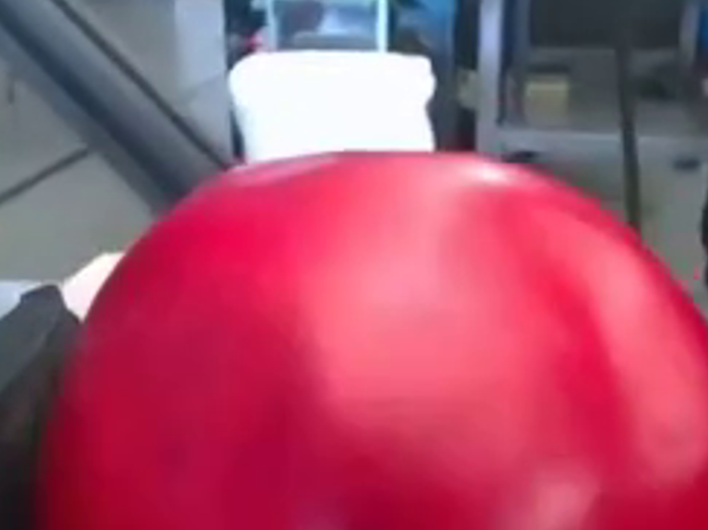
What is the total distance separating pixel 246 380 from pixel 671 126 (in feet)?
8.035

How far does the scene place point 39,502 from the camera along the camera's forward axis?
8.5 centimetres

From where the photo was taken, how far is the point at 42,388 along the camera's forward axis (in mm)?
93

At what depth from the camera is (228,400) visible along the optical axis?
0.255ft

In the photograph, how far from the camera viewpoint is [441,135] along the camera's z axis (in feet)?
7.531

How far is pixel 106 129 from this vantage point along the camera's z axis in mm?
255

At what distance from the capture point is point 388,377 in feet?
0.249

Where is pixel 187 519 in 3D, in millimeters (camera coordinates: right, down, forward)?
(-13, 20, 77)

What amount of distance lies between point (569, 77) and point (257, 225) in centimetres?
296.0

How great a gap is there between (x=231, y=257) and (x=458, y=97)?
2.300 m

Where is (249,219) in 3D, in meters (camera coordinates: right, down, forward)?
(-0.010, -0.004, 0.086)

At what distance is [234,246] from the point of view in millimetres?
84

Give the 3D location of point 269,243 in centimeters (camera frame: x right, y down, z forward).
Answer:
(-0.8, -0.2, 8.3)

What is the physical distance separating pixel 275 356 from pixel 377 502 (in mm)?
14

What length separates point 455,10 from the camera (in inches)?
84.95

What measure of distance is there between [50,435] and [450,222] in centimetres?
4.1

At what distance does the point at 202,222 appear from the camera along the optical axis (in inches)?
3.50
